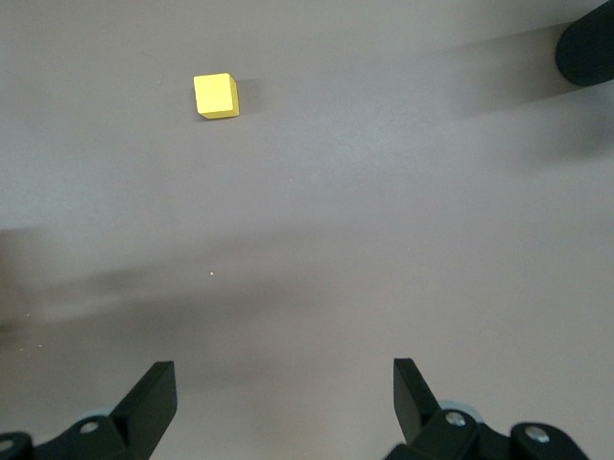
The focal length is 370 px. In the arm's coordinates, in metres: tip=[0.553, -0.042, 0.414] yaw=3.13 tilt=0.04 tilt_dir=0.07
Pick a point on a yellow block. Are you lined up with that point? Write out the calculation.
Yellow block: at (216, 90)
Where the gripper would land: (309, 237)
Error right in the picture ≈ -0.122 m
Error up in the picture ≈ 0.210 m
Picture right, in the arm's axes = (cos(yaw), sin(yaw)) = (cos(3.13), sin(3.13)) = (-1.000, 0.012)
Picture up, in the arm's axes = (-sin(yaw), cos(yaw)) = (-0.012, -1.000)
Move = error right * picture right + error up * picture up = -0.122 * (-1.000, 0.012) + 0.210 * (-0.012, -1.000) = (0.119, -0.211) m
New position = tip + move = (0.553, -0.042) + (0.119, -0.211) = (0.672, -0.253) m
Distance to move = sqrt(0.119^2 + (-0.211)^2) = 0.242 m
Lined up (within 0.02 m)? 0.242 >= 0.02, so no
